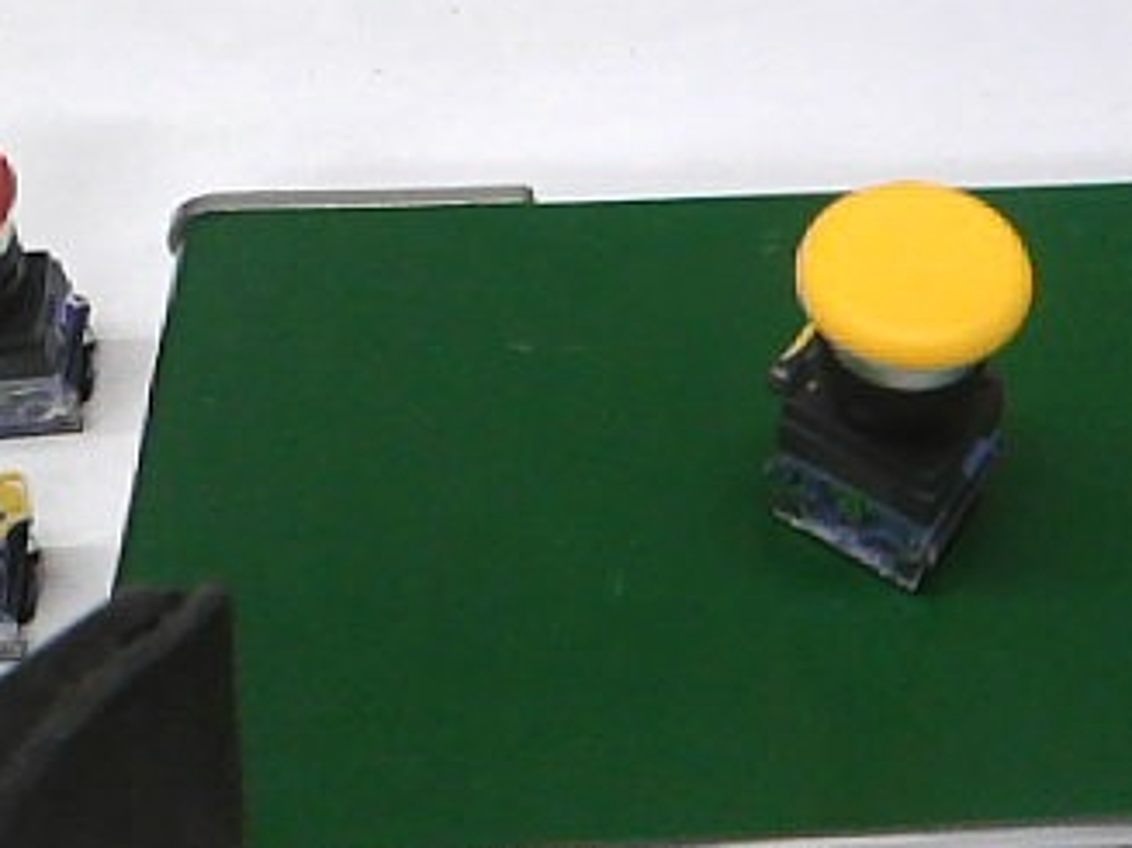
will need to grip the yellow button at (915, 271), how wide is it
Measure in mm. about 37 mm
Which has the lower depth value, the green conveyor belt or the yellow button at (915, 271)? the yellow button
Distance from the green conveyor belt at (458, 441) to the yellow button at (915, 271)? Measure in mm. about 115 mm
